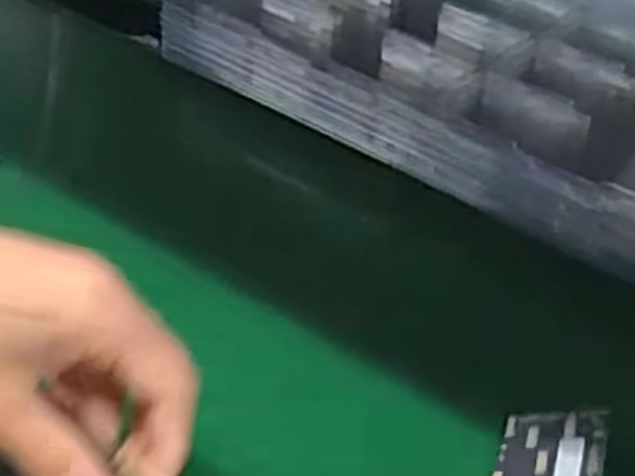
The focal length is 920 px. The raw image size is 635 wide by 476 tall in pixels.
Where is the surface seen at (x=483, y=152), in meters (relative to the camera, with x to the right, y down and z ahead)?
(0.092, -0.047, 0.513)

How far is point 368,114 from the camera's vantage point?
550 millimetres

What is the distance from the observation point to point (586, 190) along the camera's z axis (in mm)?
487

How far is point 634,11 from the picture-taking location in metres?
0.650

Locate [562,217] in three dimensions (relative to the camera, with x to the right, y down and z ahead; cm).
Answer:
(13.3, -1.1, 50.1)

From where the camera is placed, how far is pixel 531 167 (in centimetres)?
49.9

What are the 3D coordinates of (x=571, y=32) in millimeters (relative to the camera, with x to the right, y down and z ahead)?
(173, -140, 637)

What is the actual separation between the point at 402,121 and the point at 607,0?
233 mm

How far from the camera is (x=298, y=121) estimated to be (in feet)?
1.939

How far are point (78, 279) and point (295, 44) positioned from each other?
0.346 metres

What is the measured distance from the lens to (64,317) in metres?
0.294

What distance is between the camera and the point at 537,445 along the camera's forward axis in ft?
1.224

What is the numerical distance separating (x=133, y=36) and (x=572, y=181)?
353 millimetres

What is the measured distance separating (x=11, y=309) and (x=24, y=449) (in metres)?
0.046

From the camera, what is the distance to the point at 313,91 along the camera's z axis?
0.574 m

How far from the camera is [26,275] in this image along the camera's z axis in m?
0.293
